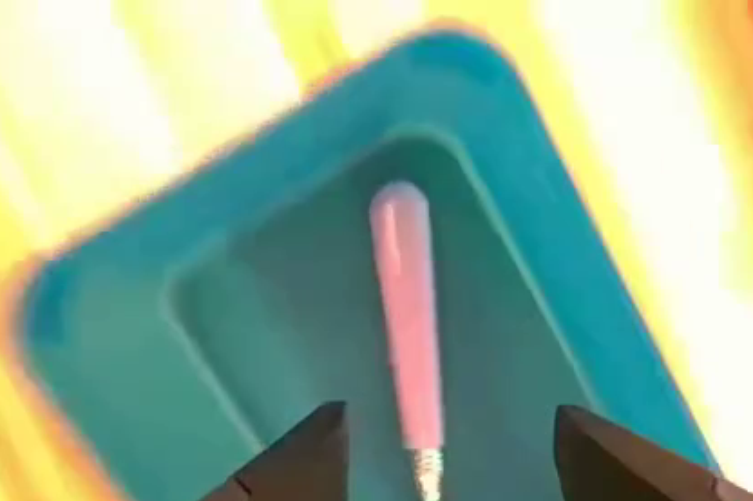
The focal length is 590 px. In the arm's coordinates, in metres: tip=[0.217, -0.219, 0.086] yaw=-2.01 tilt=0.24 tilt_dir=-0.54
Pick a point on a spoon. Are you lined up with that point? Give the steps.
Spoon: pixel (409, 344)
Spot straight below the gripper: (436, 346)
Offset right in the picture ≈ -0.009 m
Offset up in the picture ≈ 0.000 m
Picture right, in the arm's axes = (cos(yaw), sin(yaw)) = (cos(-2.01), sin(-2.01)) = (-0.425, -0.905)
Picture up, in the arm's axes = (-sin(yaw), cos(yaw)) = (0.905, -0.425)
Move = offset right × picture right + offset up × picture up = -0.009 × (-0.425, -0.905) + 0.000 × (0.905, -0.425) = (0.004, 0.008) m
Target = tip + move = (0.217, -0.219) + (0.004, 0.008) = (0.221, -0.211) m
Length of the move = √(0.004² + 0.008²) = 0.009 m
Lined up (within 0.02 m)? 0.009 < 0.02, so yes
